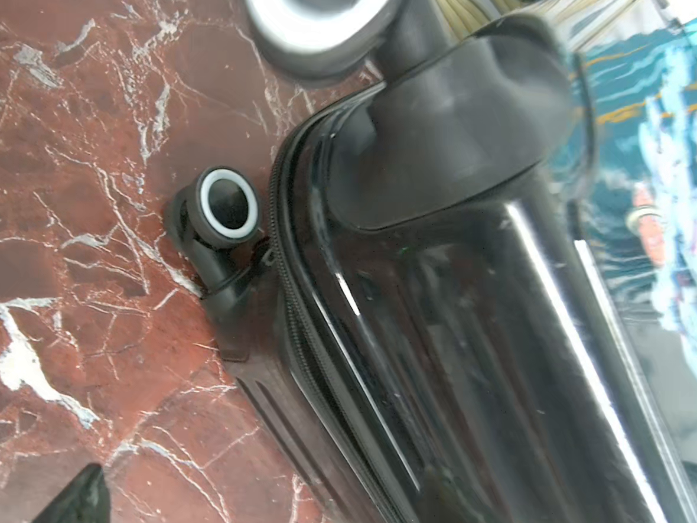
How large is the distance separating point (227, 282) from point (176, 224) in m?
0.06

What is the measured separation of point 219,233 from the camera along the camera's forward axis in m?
0.25

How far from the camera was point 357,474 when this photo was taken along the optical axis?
0.711 ft

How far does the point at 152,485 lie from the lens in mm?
242

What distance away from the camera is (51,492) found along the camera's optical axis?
7.94 inches

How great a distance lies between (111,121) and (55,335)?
0.476 feet

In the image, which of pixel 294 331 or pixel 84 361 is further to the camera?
pixel 84 361

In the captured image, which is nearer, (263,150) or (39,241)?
(39,241)

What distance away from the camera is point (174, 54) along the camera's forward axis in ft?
0.98

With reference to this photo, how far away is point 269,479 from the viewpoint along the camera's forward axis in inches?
11.92

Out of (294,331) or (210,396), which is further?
(210,396)

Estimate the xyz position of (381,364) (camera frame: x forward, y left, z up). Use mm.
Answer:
(176, -12, -41)

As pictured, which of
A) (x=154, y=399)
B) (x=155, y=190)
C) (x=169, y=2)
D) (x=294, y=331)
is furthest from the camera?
(x=169, y=2)

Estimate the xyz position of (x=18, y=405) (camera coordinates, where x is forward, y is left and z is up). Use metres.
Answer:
(0.195, 0.190, -0.079)

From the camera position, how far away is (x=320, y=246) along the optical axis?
0.564 feet

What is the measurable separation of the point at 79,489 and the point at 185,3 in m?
0.36

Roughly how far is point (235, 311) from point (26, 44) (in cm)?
21.9

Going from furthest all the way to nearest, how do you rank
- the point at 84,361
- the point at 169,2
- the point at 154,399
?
the point at 169,2 → the point at 154,399 → the point at 84,361

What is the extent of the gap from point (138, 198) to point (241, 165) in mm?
95

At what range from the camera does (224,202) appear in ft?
0.86

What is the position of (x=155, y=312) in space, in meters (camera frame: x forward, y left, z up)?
(0.259, 0.136, -0.034)

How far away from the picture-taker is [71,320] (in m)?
0.22

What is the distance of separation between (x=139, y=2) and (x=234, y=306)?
0.24 m
